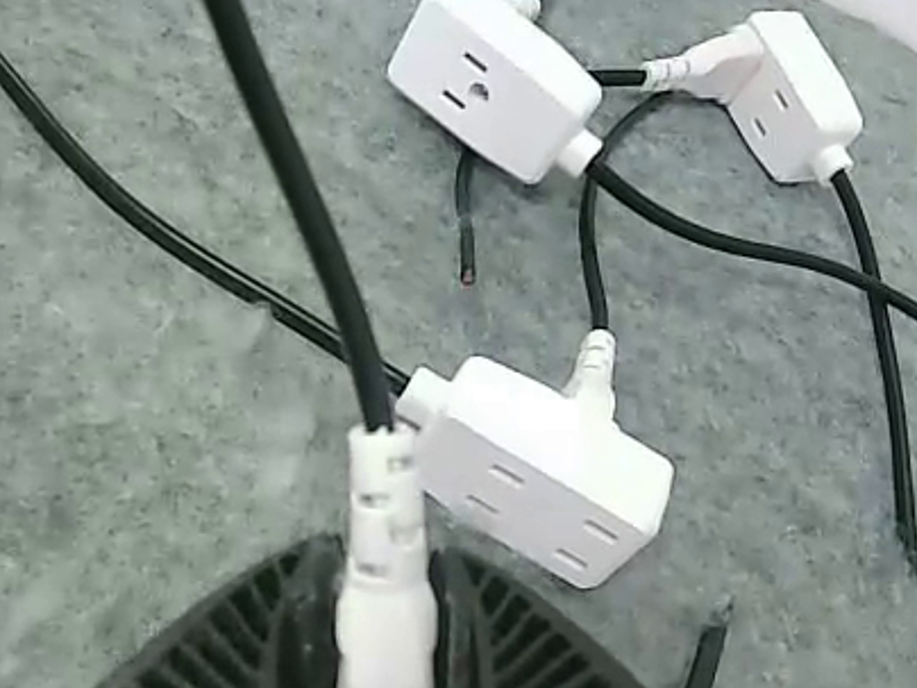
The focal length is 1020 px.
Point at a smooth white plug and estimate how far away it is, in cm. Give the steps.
Location: (475, 64)
Endpoints: (419, 9), (593, 151)
Apparent size = √((593 - 419)² + (151 - 9)²) = 225 px
Physical size ≈ 5.5 cm
Distance = focal length · physical size / apparent size = 1020 · 5.5 / 225 = 24.9 cm
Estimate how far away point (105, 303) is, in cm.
21.0
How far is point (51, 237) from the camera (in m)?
0.21
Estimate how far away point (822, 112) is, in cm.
30.8
